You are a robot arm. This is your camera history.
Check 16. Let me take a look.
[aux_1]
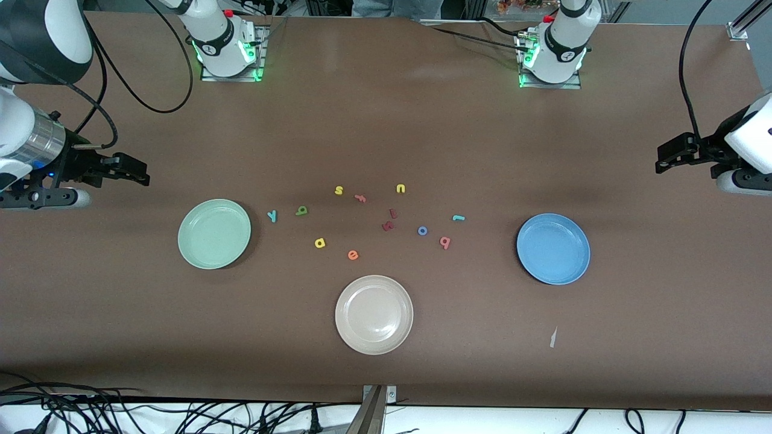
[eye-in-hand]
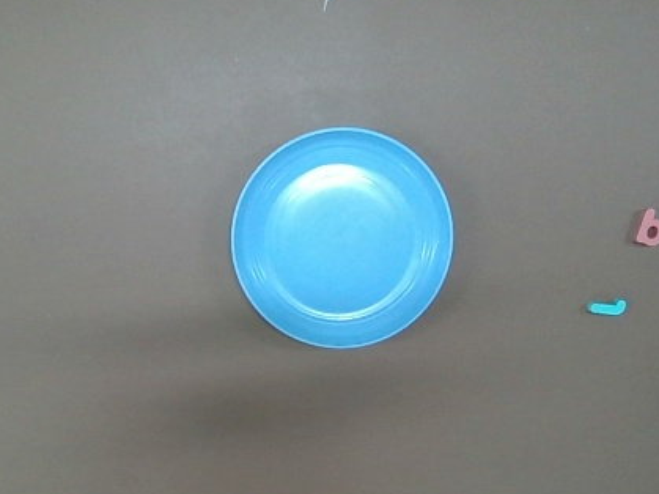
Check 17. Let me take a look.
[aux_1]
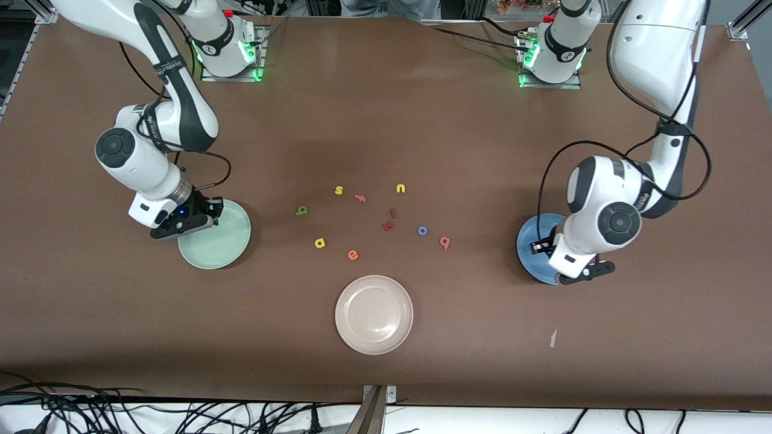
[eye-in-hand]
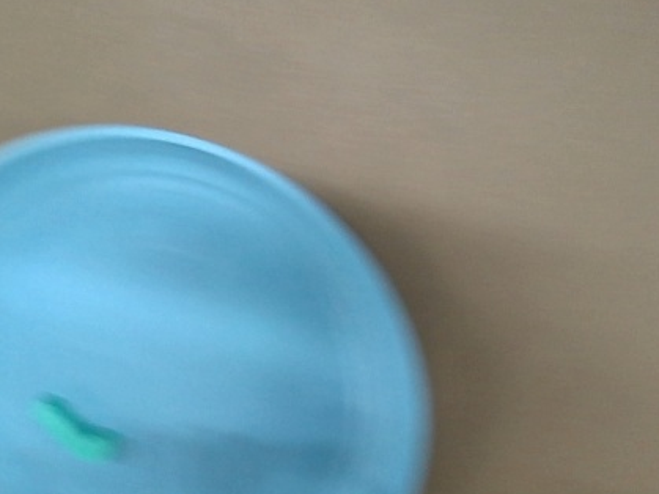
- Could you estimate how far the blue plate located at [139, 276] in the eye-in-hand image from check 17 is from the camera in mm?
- Approximately 209 mm.
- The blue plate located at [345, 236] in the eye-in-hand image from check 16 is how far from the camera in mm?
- Maybe 565 mm.
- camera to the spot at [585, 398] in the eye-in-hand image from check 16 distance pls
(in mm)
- Around 605 mm.
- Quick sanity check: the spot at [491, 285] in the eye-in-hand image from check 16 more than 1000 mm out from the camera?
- No.
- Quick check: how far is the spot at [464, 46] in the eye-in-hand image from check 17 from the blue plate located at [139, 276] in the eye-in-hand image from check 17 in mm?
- Roughly 133 mm.
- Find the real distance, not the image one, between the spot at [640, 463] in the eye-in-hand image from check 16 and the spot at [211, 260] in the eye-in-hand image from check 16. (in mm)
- Estimated: 467 mm.
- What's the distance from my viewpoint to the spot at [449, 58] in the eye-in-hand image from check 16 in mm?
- Close to 570 mm.
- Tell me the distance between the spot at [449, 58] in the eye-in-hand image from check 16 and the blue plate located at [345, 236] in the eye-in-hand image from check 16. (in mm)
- I get 182 mm.
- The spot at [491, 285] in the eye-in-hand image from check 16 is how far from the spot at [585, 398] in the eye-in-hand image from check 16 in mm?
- The distance is about 148 mm.
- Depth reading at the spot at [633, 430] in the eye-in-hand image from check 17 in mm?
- Somewhere near 228 mm.
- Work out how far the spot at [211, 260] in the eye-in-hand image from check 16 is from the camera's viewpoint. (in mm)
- It's 565 mm away.
